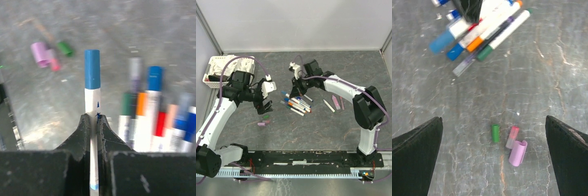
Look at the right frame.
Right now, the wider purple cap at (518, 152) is 17.2 cm from the gripper tips.
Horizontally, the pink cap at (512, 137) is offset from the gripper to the right.
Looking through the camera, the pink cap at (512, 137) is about 31.2 cm away.
